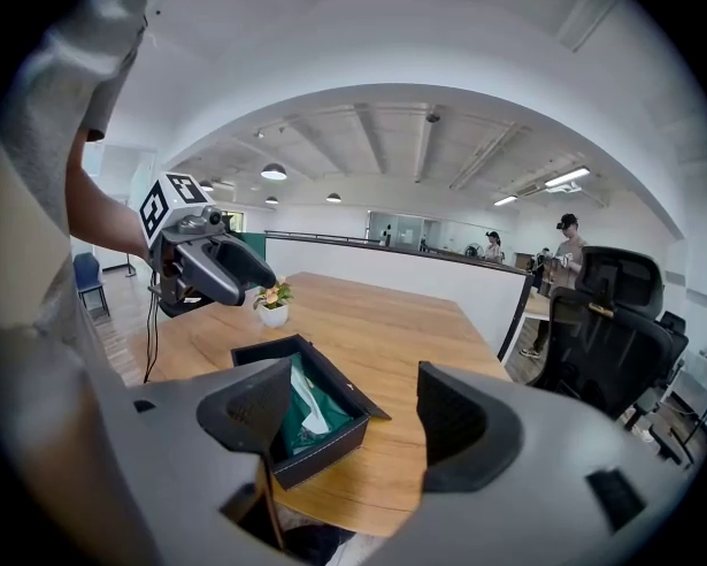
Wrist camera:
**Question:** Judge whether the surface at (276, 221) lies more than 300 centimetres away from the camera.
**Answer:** Yes

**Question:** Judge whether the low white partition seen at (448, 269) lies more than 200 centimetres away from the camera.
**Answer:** No

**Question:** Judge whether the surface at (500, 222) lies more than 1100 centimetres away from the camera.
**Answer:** No

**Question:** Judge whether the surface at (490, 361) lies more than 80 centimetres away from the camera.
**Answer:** No

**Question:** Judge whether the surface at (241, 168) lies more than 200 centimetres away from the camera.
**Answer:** Yes

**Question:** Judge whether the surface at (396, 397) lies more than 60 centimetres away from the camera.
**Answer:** No

